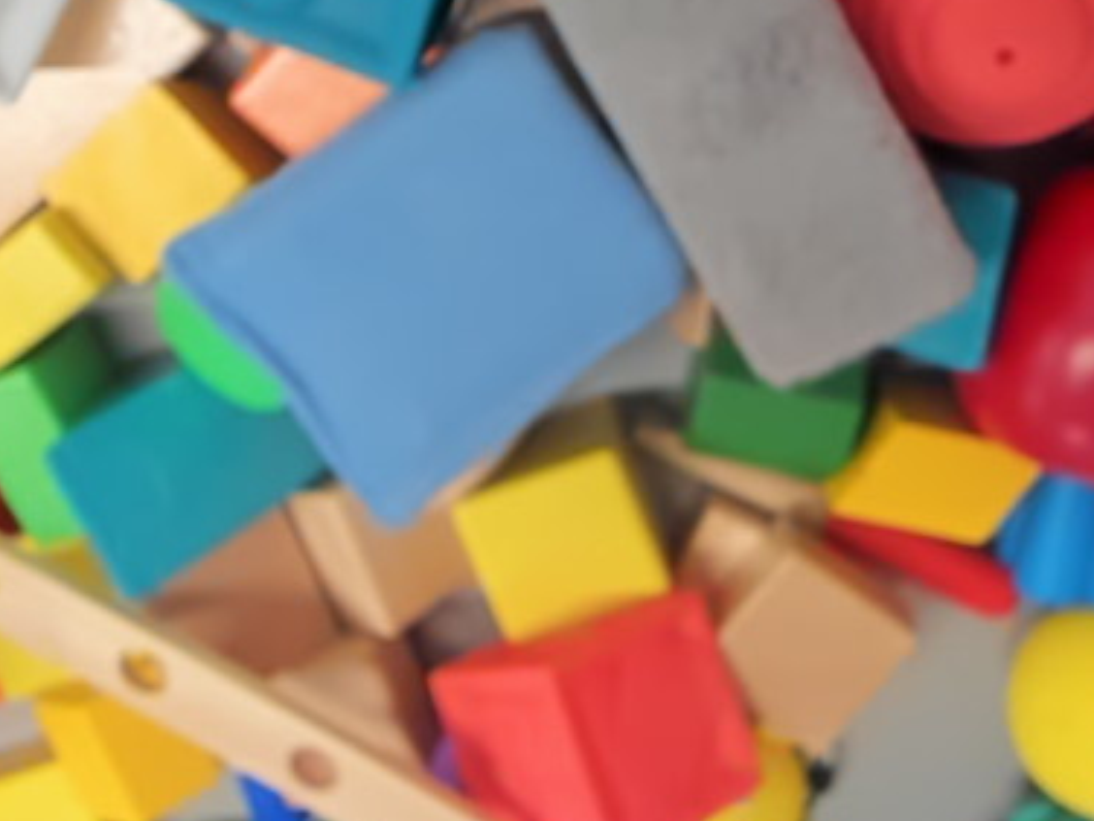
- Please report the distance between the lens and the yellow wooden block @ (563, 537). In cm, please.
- 38.0 centimeters
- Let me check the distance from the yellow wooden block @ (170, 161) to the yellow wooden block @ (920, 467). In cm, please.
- 20.3 centimeters
